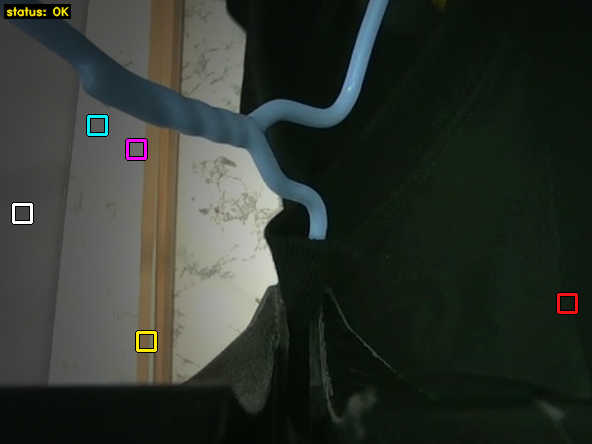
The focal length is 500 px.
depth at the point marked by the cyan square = 585 mm.
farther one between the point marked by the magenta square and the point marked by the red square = The point marked by the magenta square.
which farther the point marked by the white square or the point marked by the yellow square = The point marked by the white square.
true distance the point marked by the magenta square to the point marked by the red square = 440 mm.
